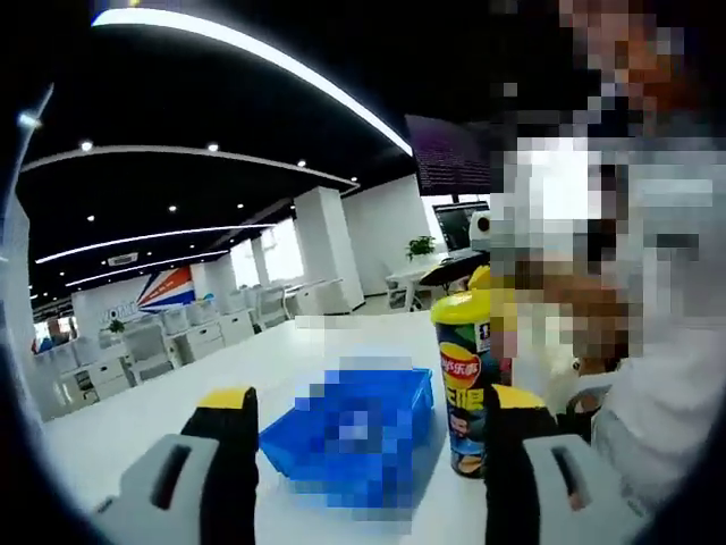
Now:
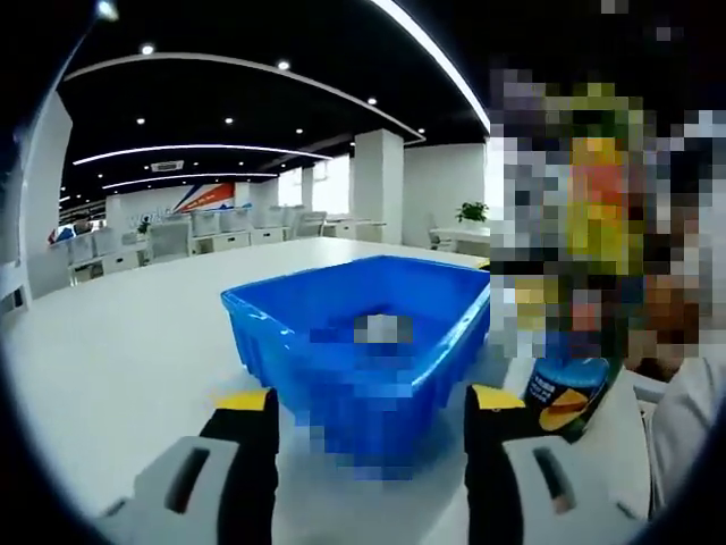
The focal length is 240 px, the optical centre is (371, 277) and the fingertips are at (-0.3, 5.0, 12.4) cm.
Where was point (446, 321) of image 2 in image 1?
[397, 410]
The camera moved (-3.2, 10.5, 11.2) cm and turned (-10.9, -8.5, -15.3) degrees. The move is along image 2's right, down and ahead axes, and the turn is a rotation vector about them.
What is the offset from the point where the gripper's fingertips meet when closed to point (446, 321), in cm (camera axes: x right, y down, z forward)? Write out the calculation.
Match in image 1: (397, 410)
Lens distortion: too large to triangulate
Estimated depth ≈ 27.8 cm
Right of the camera ≈ 9.2 cm
Down from the camera ≈ 5.4 cm
From the fingertips = (right, down, depth) − fingertips = (9.2, 5.4, 27.8) − (-0.3, 5.0, 12.4) = (9.5, 0.4, 15.4) cm
Would the fingertips close on that exact spot? no
